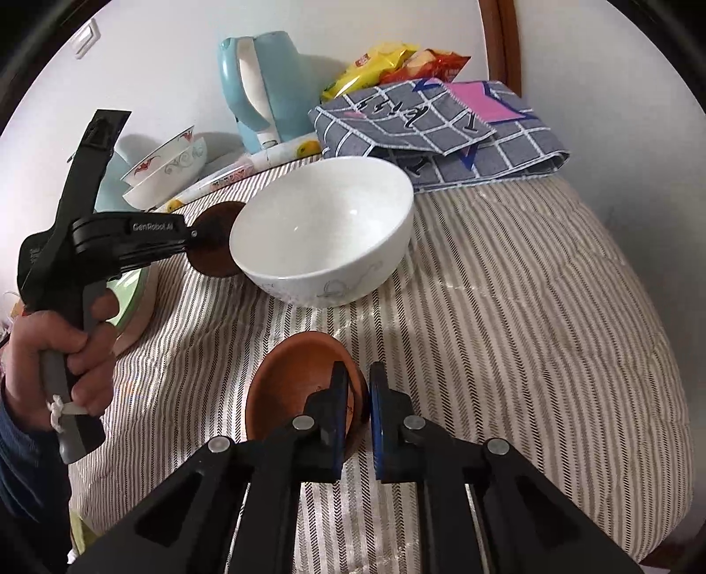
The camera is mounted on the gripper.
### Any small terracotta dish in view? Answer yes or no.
Yes.

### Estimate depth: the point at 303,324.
19 cm.

